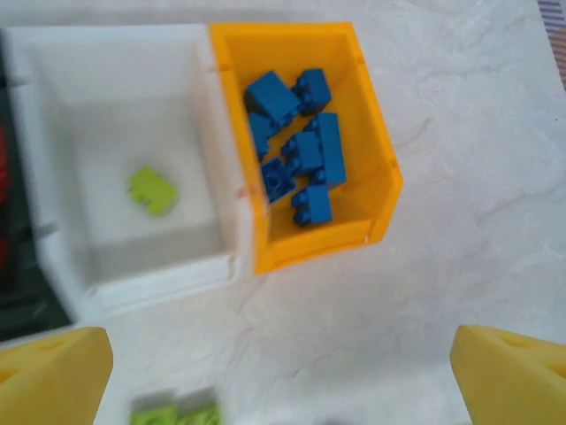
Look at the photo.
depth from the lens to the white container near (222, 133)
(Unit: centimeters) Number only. 22.9
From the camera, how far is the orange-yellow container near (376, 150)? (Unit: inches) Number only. 10.8
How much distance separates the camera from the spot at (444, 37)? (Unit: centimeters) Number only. 42.1
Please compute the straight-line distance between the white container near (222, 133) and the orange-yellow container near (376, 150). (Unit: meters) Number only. 0.123
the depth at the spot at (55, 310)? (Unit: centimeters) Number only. 20.9
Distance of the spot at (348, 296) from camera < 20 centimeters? No
